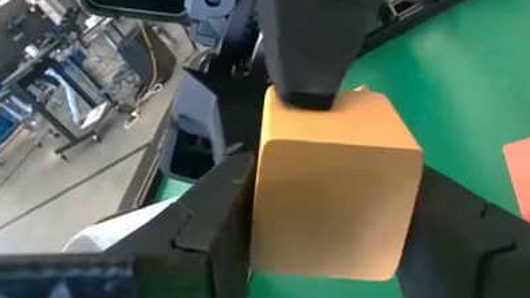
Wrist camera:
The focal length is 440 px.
Jaw opening for the block near x=342, y=155 in millimeters?
30 millimetres
Tell me how far into the scene the block near x=342, y=155 sits, measured from the camera. In millimeters, please.
80 millimetres
